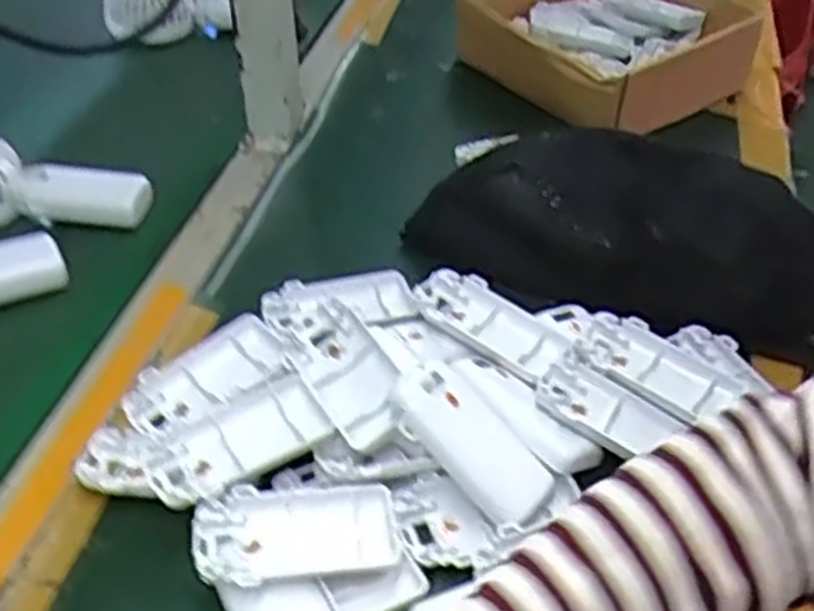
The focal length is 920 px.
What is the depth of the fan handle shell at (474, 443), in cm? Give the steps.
Edge pixels: (404, 374), (535, 515)
Physical size: about 9.8 cm
Size in pixels = sqrt((535 - 404)^2 + (515 - 374)^2) = 192 px
Distance = focal length * physical size / size in pixels = 920 * 9.8 / 192 = 47.0 cm
